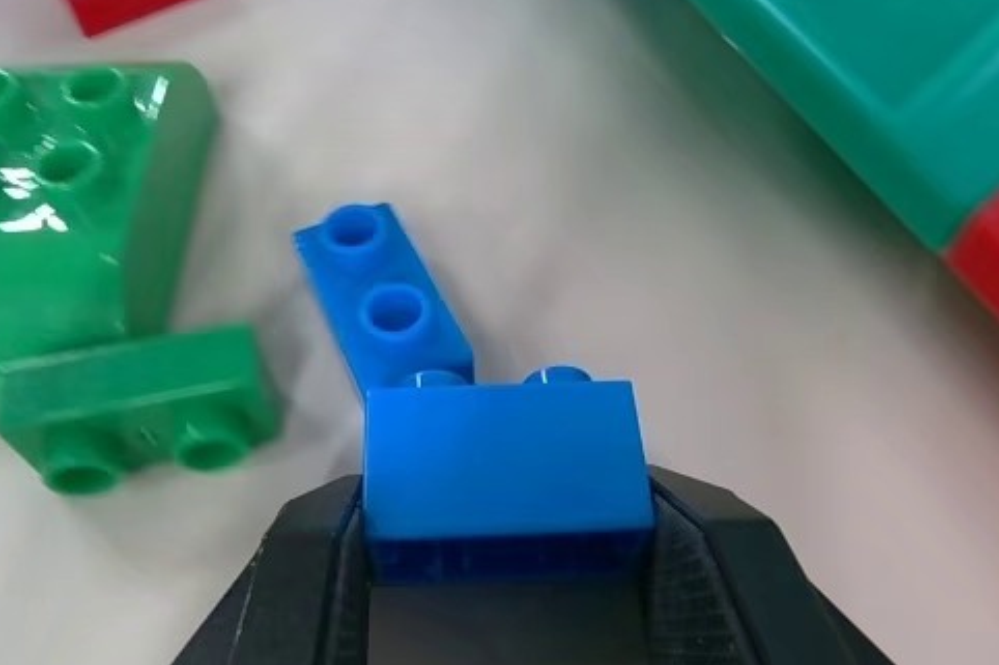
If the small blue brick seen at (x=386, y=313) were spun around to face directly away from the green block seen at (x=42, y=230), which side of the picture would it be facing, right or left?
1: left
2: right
2
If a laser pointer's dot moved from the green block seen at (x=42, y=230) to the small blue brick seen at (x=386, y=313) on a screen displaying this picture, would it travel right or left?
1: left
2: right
2
